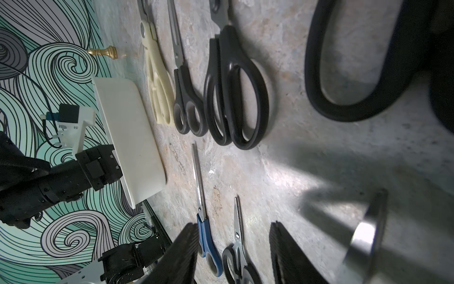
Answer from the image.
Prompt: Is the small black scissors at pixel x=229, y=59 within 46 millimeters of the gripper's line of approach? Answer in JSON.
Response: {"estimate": false}

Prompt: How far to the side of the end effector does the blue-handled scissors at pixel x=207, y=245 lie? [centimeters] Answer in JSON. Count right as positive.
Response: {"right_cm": -3.3}

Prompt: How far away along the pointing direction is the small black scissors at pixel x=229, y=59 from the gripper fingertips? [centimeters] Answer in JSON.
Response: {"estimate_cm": 4.5}

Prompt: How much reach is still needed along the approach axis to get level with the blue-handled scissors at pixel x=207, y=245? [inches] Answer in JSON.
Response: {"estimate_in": 2.7}

